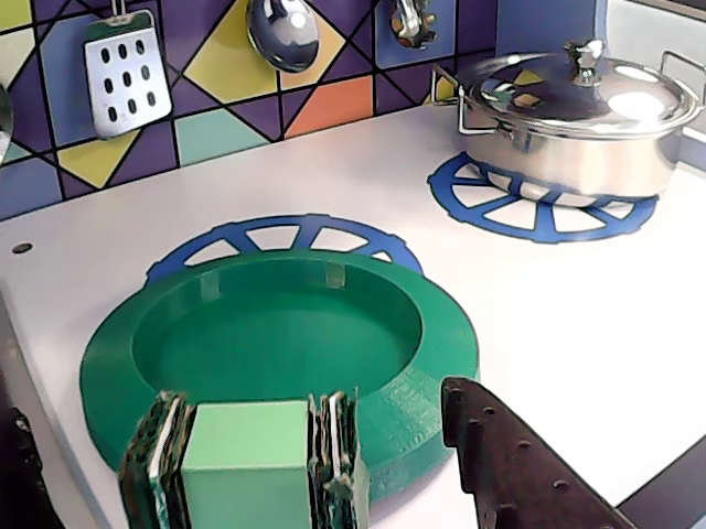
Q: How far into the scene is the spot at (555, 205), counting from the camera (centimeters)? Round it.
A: Depth: 31 centimeters.
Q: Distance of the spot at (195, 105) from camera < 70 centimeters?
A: yes
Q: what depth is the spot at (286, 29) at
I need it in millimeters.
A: Approximately 330 millimeters.
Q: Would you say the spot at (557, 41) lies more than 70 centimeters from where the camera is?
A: no
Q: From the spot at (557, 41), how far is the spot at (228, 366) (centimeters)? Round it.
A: 29 centimeters
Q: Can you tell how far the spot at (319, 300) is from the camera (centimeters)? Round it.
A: The camera is 24 centimeters from the spot at (319, 300).
